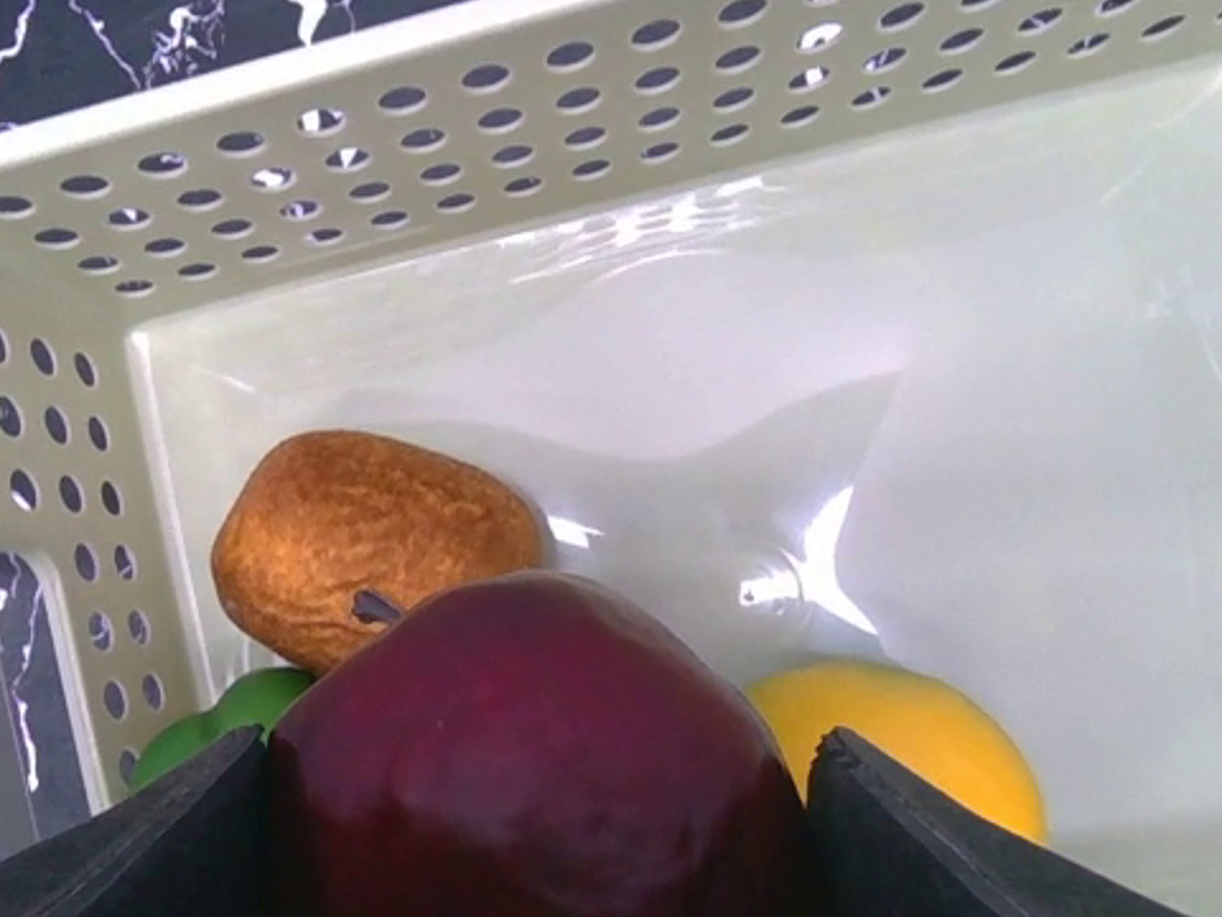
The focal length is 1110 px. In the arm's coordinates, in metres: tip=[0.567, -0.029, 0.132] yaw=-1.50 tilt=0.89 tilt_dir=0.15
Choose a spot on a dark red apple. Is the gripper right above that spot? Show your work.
Dark red apple: pixel (543, 890)
Spot straight below the gripper: (542, 748)
Offset right in the picture ≈ 0.003 m
Offset up in the picture ≈ -0.009 m
Picture right, in the arm's axes = (cos(yaw), sin(yaw)) = (cos(-1.50), sin(-1.50)) = (0.071, -0.997)
Picture up, in the arm's axes = (-sin(yaw), cos(yaw)) = (0.997, 0.071)
Move = offset right × picture right + offset up × picture up = 0.003 × (0.071, -0.997) + (-0.009) × (0.997, 0.071) = (-0.009, -0.004) m
New position = tip + move = (0.567, -0.029) + (-0.009, -0.004) = (0.558, -0.033) m
Distance to move = √((-0.009)² + (-0.004)²) = 0.010 m
Lined up (within 0.02 m)? 0.010 < 0.02, so yes
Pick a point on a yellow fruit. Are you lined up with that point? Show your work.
Yellow fruit: pixel (874, 699)
Spot straight below the gripper: (542, 748)
Offset right in the picture ≈ 0.056 m
Offset up in the picture ≈ 0.002 m
Picture right, in the arm's axes = (cos(yaw), sin(yaw)) = (cos(-1.50), sin(-1.50)) = (0.071, -0.997)
Picture up, in the arm's axes = (-sin(yaw), cos(yaw)) = (0.997, 0.071)
Move = offset right × picture right + offset up × picture up = 0.056 × (0.071, -0.997) + 0.002 × (0.997, 0.071) = (0.006, -0.056) m
New position = tip + move = (0.567, -0.029) + (0.006, -0.056) = (0.573, -0.085) m
Distance to move = √(0.006² + (-0.056)²) = 0.056 m
Lined up (within 0.02 m)? 0.056 ≥ 0.02, so no
